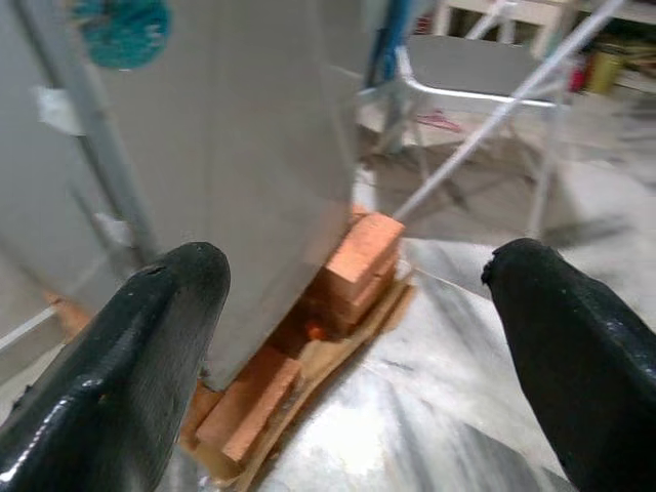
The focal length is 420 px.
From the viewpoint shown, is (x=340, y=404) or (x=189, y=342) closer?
(x=189, y=342)

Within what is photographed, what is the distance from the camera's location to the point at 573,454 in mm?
72

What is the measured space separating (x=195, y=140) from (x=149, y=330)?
0.35 m

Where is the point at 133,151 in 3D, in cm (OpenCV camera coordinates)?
(-15.3, -7.1, 33.1)

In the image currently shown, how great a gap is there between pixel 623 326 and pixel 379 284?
2.802 feet

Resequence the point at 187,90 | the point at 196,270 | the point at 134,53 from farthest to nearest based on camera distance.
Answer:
1. the point at 187,90
2. the point at 134,53
3. the point at 196,270

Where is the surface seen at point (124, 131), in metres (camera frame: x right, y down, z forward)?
(-0.154, -0.083, 0.317)

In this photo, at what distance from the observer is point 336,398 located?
83.6cm

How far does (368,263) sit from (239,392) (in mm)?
345

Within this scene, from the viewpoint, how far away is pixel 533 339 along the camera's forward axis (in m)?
0.08

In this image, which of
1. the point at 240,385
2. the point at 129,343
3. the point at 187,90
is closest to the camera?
the point at 129,343

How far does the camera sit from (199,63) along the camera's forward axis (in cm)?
35.4

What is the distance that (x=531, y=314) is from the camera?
0.08 m

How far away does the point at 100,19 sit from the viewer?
10.65 inches

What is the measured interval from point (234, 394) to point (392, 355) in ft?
1.12

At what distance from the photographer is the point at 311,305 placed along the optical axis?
92.7 centimetres

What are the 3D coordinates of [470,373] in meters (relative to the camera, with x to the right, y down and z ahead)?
(0.306, 0.281, 0.881)

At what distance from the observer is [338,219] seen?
82.3cm

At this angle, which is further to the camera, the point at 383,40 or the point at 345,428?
the point at 383,40

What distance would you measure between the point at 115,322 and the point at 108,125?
289 mm

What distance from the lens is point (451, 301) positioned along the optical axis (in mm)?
1007

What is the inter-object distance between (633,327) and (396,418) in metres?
0.82

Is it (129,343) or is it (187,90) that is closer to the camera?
(129,343)
